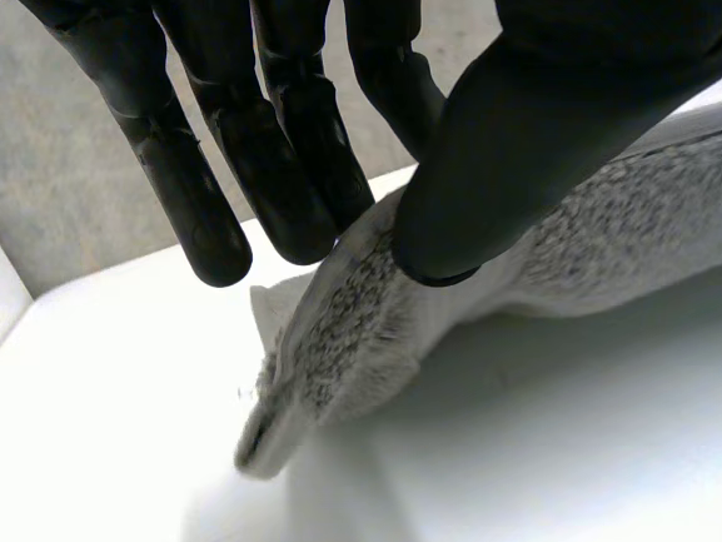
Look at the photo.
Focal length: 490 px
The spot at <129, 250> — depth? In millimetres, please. 697 millimetres
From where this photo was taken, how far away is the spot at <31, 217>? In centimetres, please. 64.6 centimetres
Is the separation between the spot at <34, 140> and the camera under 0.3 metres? no
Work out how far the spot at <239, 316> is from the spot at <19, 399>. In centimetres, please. 20.4 centimetres
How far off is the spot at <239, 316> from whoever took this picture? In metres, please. 0.495 metres
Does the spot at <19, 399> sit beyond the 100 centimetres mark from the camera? no
